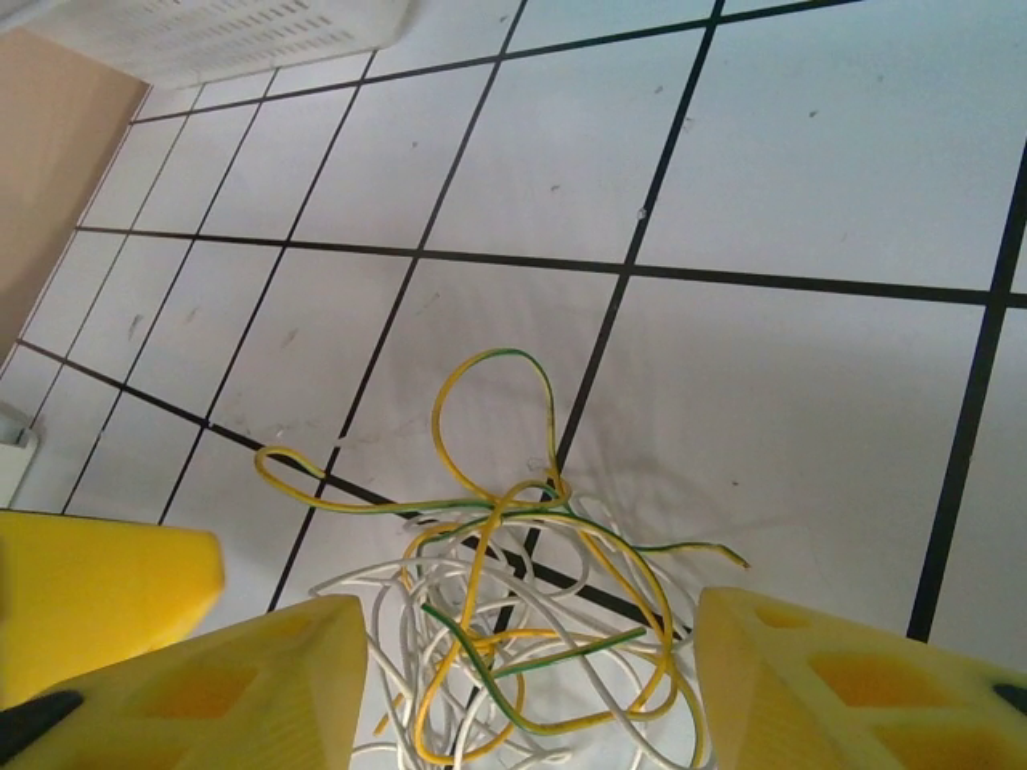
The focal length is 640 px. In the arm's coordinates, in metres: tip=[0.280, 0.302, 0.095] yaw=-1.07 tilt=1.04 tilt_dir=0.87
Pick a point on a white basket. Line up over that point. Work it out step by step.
White basket: pixel (177, 44)
Spot straight below the gripper: (703, 657)
Error right in the picture: about -0.255 m
Error up in the picture: about 0.359 m
Picture right, in the arm's axes = (cos(yaw), sin(yaw)) = (cos(-1.07), sin(-1.07)) = (0.480, -0.877)
Picture up, in the arm's axes = (-sin(yaw), cos(yaw)) = (0.877, 0.480)
Move = error right * picture right + error up * picture up = -0.255 * (0.480, -0.877) + 0.359 * (0.877, 0.480) = (0.192, 0.396) m
Goal = tip + move = (0.280, 0.302) + (0.192, 0.396) = (0.472, 0.698) m
Length of the move = sqrt(0.192^2 + 0.396^2) = 0.440 m
Lined up before moving (within 0.02 m)? 0.440 >= 0.02, so no
